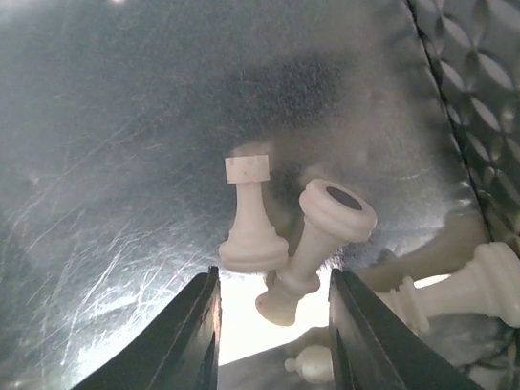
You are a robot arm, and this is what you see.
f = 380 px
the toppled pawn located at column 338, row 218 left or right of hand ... right
